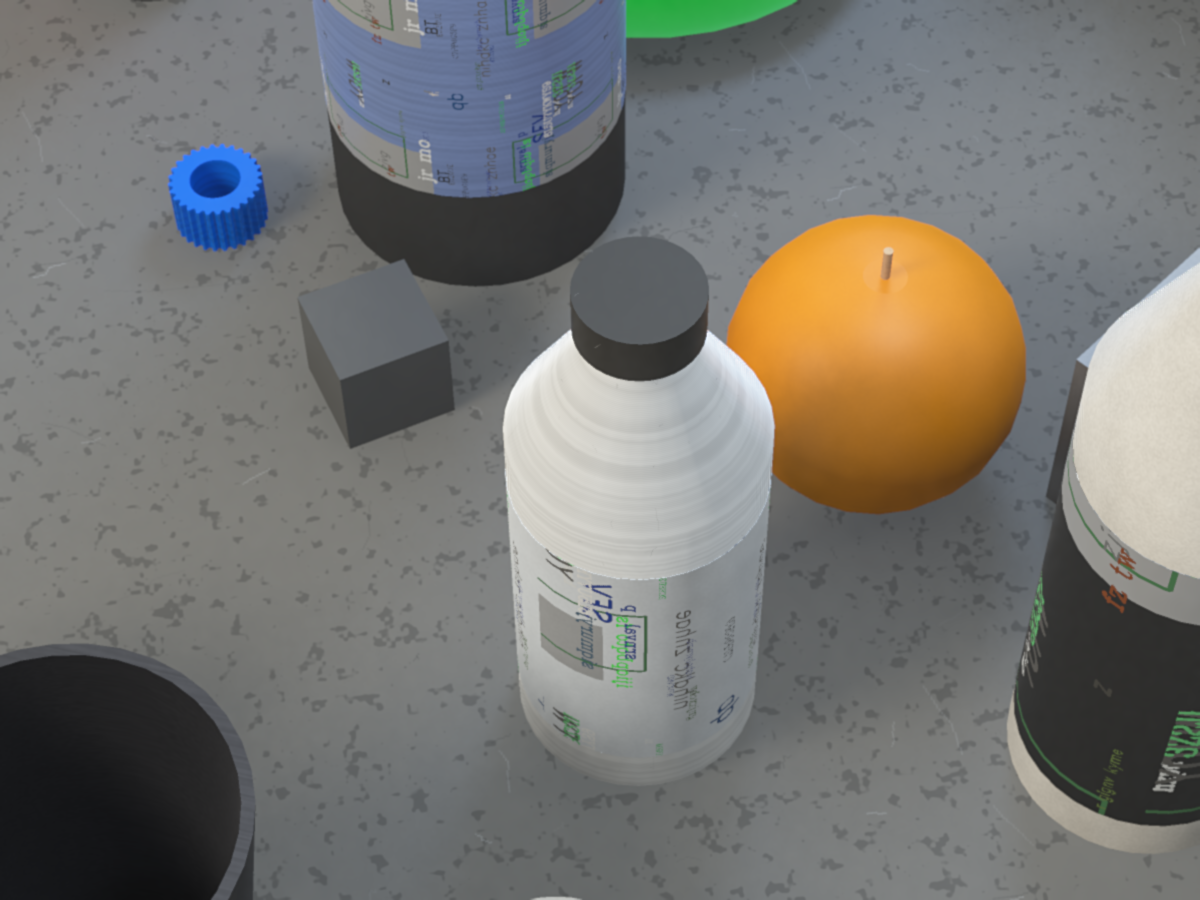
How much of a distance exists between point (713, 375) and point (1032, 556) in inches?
6.81

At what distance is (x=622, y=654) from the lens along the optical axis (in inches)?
24.78

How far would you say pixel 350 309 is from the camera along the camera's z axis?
2.407ft

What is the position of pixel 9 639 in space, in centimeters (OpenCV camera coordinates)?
(-15.9, 5.1, 70.9)

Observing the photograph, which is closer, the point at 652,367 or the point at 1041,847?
the point at 652,367

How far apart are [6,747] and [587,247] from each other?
10.31 inches

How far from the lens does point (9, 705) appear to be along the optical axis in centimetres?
59.2

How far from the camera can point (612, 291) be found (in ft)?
1.859

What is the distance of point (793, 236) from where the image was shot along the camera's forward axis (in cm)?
79.0

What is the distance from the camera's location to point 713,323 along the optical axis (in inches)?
30.35

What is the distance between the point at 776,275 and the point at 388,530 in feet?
0.425

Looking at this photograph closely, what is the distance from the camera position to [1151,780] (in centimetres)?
63.9

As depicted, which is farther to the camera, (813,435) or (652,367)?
(813,435)

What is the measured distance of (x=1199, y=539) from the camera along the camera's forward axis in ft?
1.828

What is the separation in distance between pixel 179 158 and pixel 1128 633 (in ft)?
1.162

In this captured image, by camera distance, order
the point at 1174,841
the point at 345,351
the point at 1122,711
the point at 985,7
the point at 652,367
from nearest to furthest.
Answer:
1. the point at 652,367
2. the point at 1122,711
3. the point at 1174,841
4. the point at 345,351
5. the point at 985,7

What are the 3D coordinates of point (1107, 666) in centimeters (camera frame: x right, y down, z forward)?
(11.7, 5.0, 61.0)

